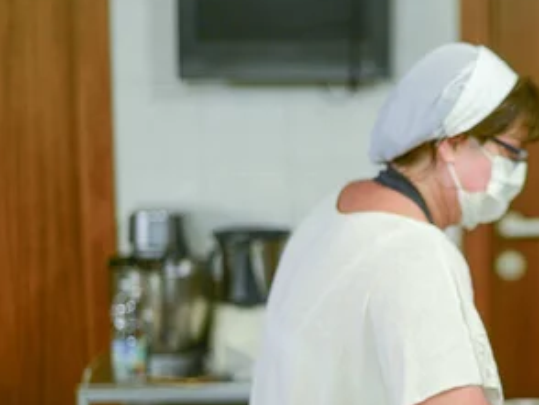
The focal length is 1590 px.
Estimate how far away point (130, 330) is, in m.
3.46
